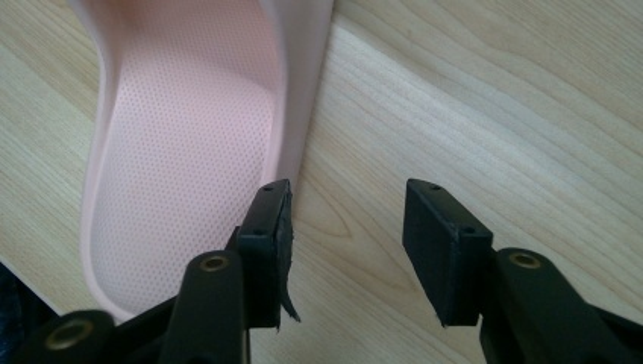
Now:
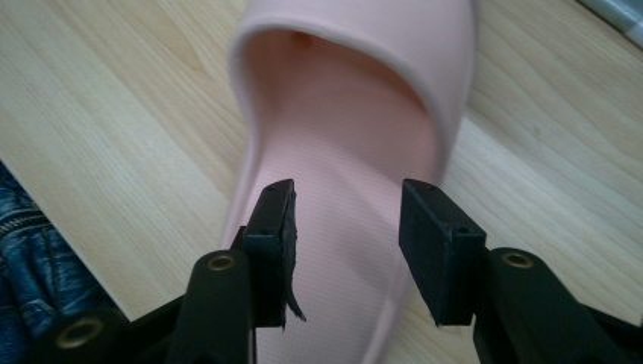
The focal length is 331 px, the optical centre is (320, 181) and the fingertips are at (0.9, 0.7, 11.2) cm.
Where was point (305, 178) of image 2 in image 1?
[168, 103]
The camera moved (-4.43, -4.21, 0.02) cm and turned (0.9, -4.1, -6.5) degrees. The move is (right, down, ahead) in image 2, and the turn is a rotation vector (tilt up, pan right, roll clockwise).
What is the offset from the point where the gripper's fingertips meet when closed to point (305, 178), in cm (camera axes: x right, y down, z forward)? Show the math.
Match in image 1: (168, 103)
Lens distortion: small
Without the rotation = (168, 103) rotated by (-0.9, 4.1, 6.5) degrees = (205, 96)
Parallax in x = 205 − 305 = -100 px
Pixels from centre = 205 − 320 = -115 px
Depth = (focal length × move right − pixels from centre × move ahead) / parallax = (331 × (-4.43) − (-115) × 0.02) / (-100) = (-1466.33 − (-2.3)) / (-100) = -1464.03 / (-100) = 14.6 cm
Right of the camera = (x − centre x) × depth / focal length = (305 − 320) × 14.6 / 331 = -0.7 cm
Down from the camera = (y − centre y) × depth / focal length = (178 − 181) × 14.6 / 331 = -0.1 cm
From the fingertips = (right, down, depth) − fingertips = (-0.7, -0.1, 14.6) − (0.9, 0.7, 11.2) = (-1.6, -0.8, 3.4) cm
Between the fingers? no
